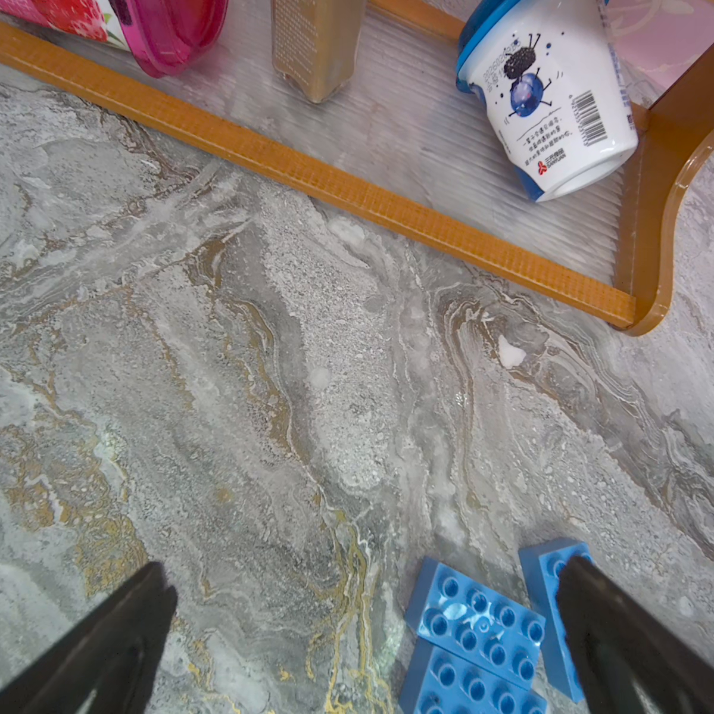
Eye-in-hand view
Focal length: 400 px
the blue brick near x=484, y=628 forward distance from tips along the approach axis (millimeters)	55
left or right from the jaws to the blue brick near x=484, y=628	right
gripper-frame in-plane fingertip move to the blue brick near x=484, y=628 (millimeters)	right: 57, down: 113
